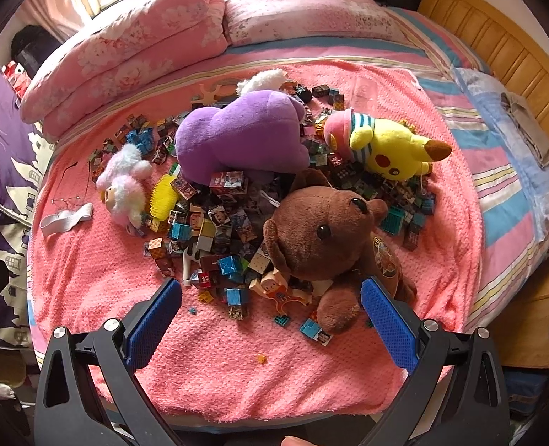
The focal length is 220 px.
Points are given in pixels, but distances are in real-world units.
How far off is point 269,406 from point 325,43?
900 mm

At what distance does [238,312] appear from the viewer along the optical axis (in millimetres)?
256

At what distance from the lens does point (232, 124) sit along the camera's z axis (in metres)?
0.209

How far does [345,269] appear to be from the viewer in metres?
0.192

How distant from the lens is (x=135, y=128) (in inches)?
16.25

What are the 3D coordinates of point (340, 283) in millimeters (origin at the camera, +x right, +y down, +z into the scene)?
(59, 55, 187)

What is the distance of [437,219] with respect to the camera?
0.300 meters

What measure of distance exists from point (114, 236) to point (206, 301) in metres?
0.228

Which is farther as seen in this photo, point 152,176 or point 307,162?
point 152,176

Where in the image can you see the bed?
(496, 188)

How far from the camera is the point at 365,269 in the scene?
7.65 inches

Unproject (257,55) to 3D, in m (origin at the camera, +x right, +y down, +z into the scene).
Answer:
(-0.049, -0.484, 0.503)

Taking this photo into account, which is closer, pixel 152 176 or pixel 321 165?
pixel 321 165

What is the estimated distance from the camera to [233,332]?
26.3 centimetres

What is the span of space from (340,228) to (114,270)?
38.3cm

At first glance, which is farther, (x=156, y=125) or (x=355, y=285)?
(x=156, y=125)

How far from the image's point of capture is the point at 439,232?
288 millimetres

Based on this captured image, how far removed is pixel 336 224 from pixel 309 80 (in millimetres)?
453
